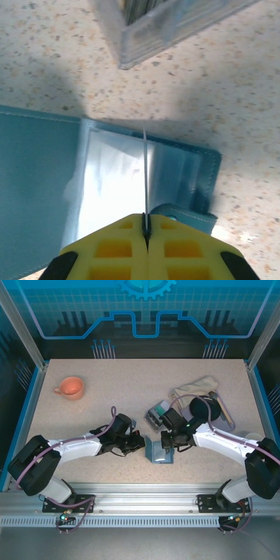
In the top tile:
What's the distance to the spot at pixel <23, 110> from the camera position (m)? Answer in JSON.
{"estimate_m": 0.126}
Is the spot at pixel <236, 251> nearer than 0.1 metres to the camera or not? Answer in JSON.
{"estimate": true}
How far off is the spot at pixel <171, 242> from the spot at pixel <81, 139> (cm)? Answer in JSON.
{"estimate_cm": 10.8}
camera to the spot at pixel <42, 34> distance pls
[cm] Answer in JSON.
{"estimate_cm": 16.2}
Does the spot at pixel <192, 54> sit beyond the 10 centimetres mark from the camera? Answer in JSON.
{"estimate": true}
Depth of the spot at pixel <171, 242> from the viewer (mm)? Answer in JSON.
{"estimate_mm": 70}
